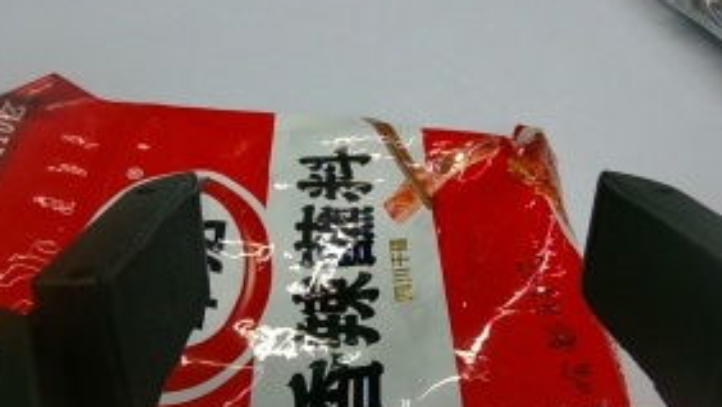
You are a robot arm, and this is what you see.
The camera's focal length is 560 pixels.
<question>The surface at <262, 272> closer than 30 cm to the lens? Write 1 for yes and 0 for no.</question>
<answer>1</answer>
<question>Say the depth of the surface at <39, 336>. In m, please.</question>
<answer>~0.073 m</answer>
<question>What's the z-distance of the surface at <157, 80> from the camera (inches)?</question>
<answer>~9.4 in</answer>
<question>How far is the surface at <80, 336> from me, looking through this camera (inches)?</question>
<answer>~2.8 in</answer>
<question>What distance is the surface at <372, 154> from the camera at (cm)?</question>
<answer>~21.4 cm</answer>
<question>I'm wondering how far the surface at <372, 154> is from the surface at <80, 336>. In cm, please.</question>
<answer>~15.2 cm</answer>
